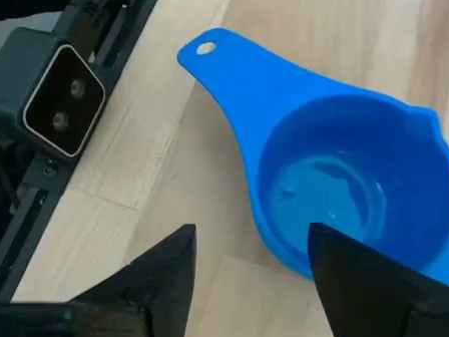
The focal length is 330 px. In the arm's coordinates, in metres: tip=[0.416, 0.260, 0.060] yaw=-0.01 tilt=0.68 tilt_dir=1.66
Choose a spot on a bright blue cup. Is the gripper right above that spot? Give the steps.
Bright blue cup: pixel (353, 167)
Going straight down, the gripper lands at: (251, 255)
Offset right in the picture ≈ 0.054 m
Offset up in the picture ≈ 0.044 m
Picture right, in the arm's axes = (cos(yaw), sin(yaw)) = (cos(-0.01), sin(-0.01)) = (1.000, -0.010)
Picture up, in the arm's axes = (-sin(yaw), cos(yaw)) = (0.010, 1.000)
Move = offset right * picture right + offset up * picture up = 0.054 * (1.000, -0.010) + 0.044 * (0.010, 1.000) = (0.054, 0.043) m
Target = tip + move = (0.416, 0.260) + (0.054, 0.043) = (0.470, 0.303) m
Distance to move = sqrt(0.054^2 + 0.043^2) = 0.069 m
Lined up (within 0.02 m)? 0.069 >= 0.02, so no
